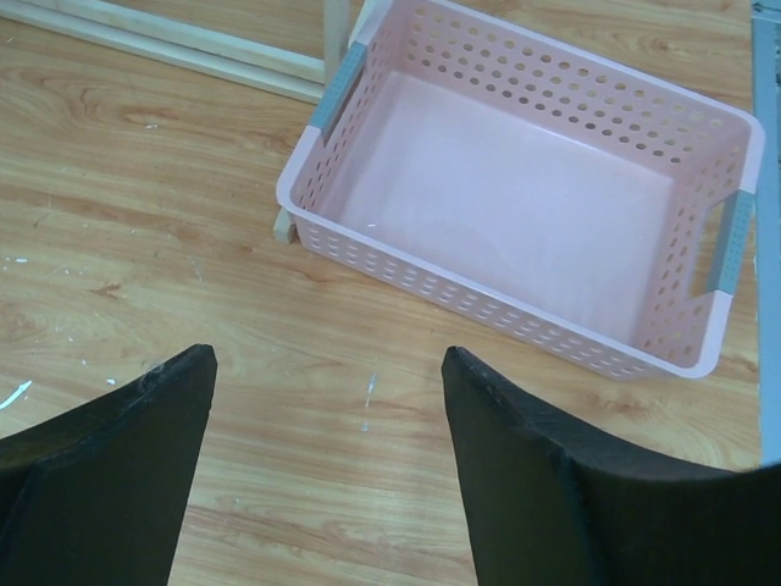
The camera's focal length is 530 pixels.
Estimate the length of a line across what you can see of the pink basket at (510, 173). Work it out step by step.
True size ≈ 29.7 cm
Edges: (317, 108), (738, 267)
Size in the image = √((738 − 317)² + (267 − 108)²) = 450 px
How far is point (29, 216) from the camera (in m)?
0.420
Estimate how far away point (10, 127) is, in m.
0.443
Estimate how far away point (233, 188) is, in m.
0.433
